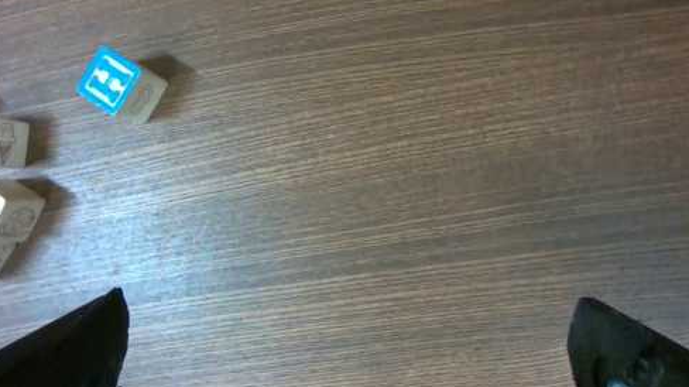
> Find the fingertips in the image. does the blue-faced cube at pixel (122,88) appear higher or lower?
higher
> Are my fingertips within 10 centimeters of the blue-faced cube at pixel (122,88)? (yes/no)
no
